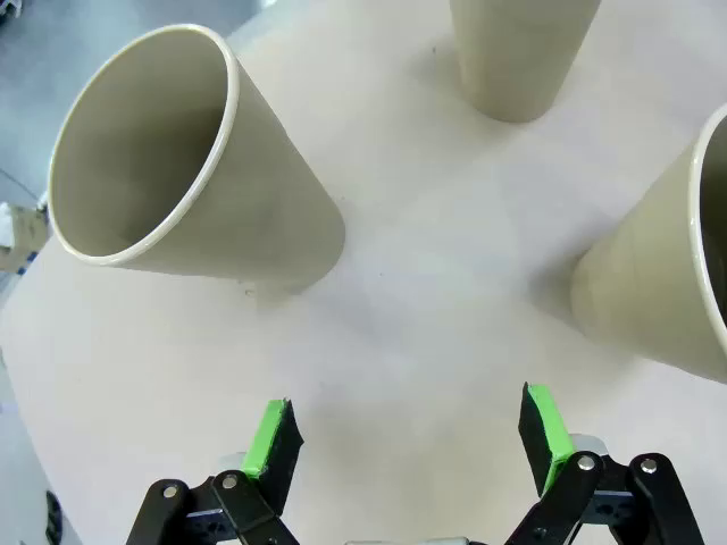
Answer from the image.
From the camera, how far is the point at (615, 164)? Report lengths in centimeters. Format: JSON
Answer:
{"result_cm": 22.7}
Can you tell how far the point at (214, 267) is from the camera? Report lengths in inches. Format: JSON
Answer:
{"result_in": 5.8}
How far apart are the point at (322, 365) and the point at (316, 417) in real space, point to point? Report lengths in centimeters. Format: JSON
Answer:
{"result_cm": 3.4}
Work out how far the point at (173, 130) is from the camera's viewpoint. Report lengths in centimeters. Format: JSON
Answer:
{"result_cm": 16.7}
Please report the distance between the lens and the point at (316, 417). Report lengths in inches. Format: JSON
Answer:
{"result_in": 9.7}
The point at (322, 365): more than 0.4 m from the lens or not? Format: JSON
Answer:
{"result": false}
